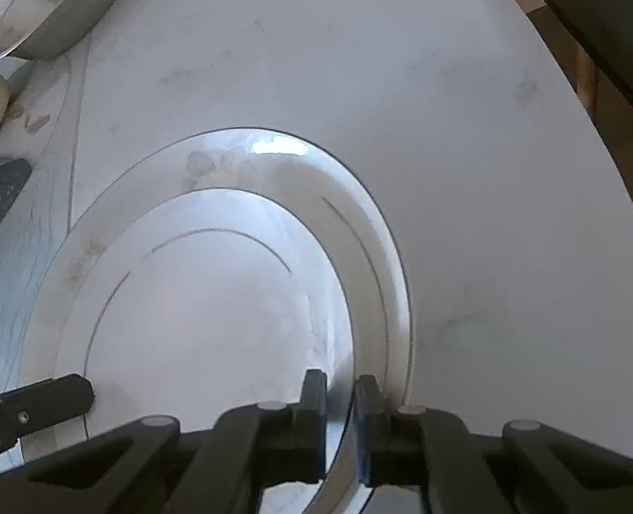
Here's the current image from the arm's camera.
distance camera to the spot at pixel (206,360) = 0.19 m
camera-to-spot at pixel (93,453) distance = 0.08 m
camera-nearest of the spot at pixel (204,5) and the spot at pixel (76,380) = the spot at pixel (76,380)
